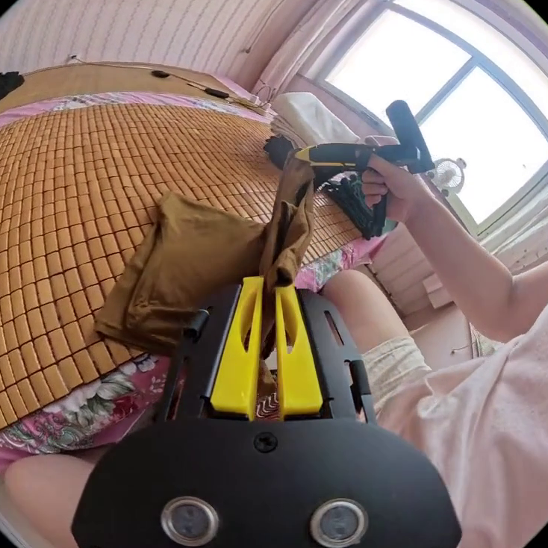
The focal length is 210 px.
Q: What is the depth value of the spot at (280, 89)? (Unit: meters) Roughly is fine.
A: 1.51 m
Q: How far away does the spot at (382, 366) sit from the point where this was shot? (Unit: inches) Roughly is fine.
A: 11 in
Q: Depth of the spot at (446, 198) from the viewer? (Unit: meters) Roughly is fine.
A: 1.23 m
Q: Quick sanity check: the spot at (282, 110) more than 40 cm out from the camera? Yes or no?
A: yes
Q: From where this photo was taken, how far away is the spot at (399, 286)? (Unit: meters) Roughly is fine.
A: 1.71 m
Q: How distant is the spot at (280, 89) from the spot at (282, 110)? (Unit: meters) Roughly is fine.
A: 1.42 m
